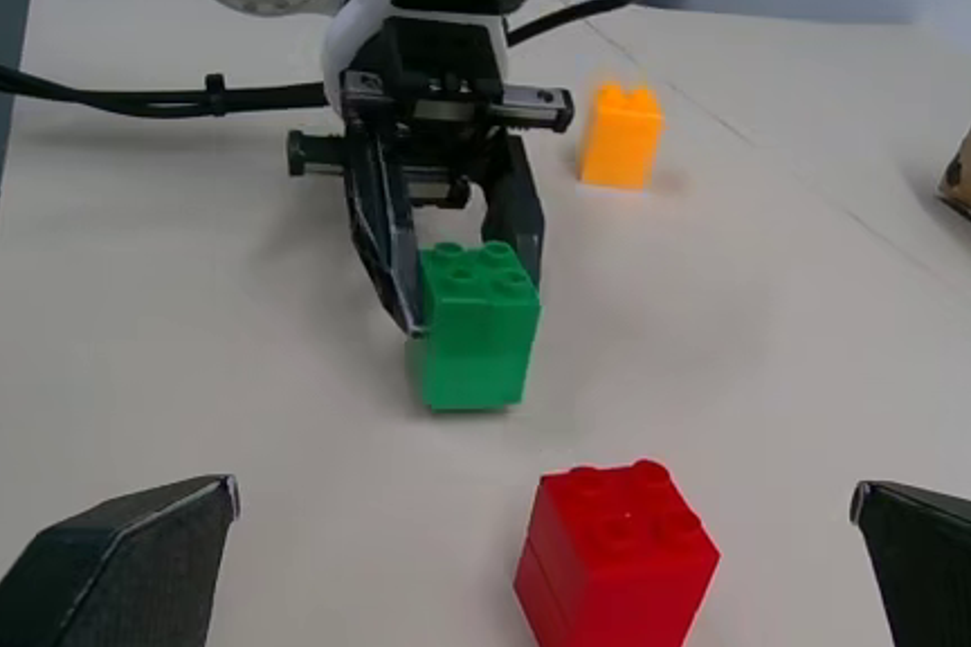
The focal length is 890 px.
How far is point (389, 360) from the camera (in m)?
0.29
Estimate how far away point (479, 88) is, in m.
0.28
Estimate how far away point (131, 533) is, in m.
0.07
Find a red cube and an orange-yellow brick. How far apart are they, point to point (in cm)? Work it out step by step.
Red cube: at (621, 560), depth ≈ 18.6 cm
Orange-yellow brick: at (625, 129), depth ≈ 41.7 cm
Gap in the image plane ≈ 17.6 cm
Depth gap = 41.7 - 18.6 = 23.1 cm
Distance = √(gap in the image plane² + depth gap²) = √(17.6² + 23.1²) = 29.0 cm
